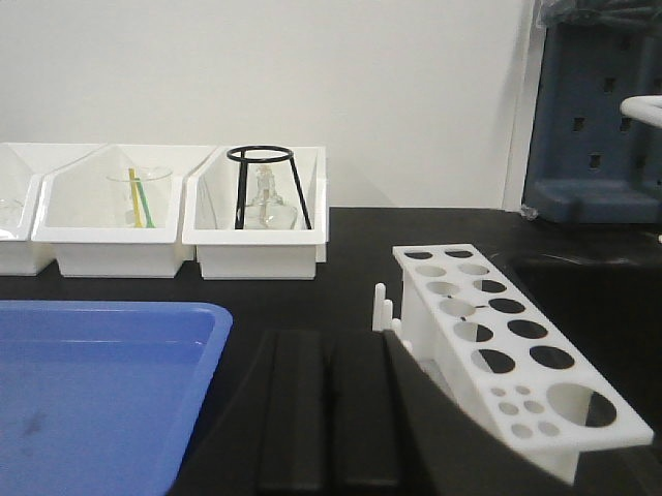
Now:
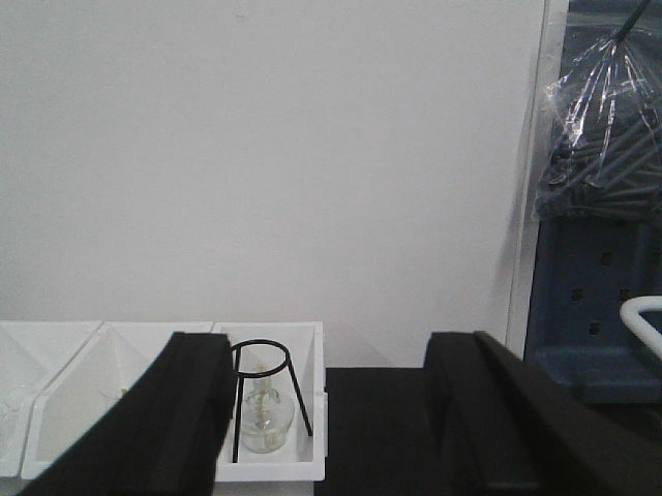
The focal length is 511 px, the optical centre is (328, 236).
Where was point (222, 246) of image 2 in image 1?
[226, 75]
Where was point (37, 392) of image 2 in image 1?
[46, 173]
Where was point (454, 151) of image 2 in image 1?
out of view
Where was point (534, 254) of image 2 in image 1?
[537, 82]
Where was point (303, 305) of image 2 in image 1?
[306, 141]
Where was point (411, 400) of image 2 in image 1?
[411, 225]
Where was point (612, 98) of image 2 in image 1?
out of view
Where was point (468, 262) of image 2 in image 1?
[471, 95]
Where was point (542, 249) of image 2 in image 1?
[546, 74]
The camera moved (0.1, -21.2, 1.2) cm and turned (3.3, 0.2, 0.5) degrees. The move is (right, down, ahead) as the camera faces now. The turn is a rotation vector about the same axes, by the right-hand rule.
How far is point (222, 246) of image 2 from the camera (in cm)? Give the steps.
In image 1: (226, 75)
Lens distortion: small
Corrected for the turn = (226, 75) rotated by (-3.3, -0.2, -0.5) degrees = (225, 108)
Disparity in y = 108 − 246 = -138 px
Pixels from centre = 108 − 236 = -128 px
Depth = (focal length × move down − pixels from centre × move ahead) / disparity = (511 × (-21.2) − (-128) × 1.2) / (-138) = (-10833.2 − (-153.6)) / (-138) = -10679.6 / (-138) = 77.4 cm
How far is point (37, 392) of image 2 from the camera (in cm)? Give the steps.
In image 1: (46, 173)
Lens distortion: small
Corrected for the turn = (46, 173) rotated by (-3.3, -0.2, -0.5) degrees = (45, 205)
Disparity in y = 205 − 392 = -187 px
Pixels from centre = 205 − 236 = -31 px
Depth = (focal length × move down − pixels from centre × move ahead) / disparity = (511 × (-21.2) − (-31) × 1.2) / (-187) = (-10833.2 − (-37.2)) / (-187) = -10796 / (-187) = 57.7 cm
